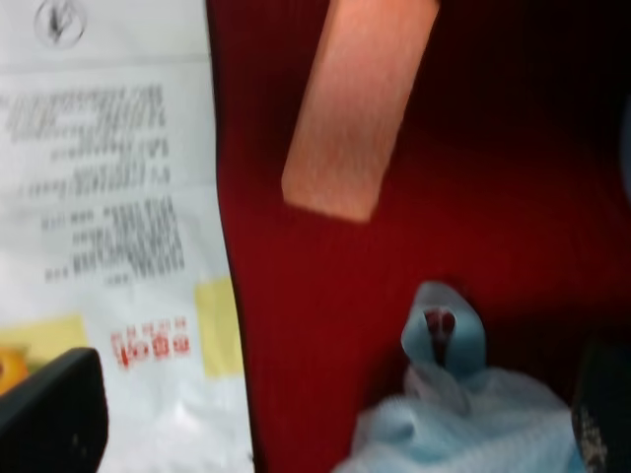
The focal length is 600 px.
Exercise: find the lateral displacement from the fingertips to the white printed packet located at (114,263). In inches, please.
2.8 inches to the left or so.
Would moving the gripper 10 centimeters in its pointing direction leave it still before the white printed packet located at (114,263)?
no
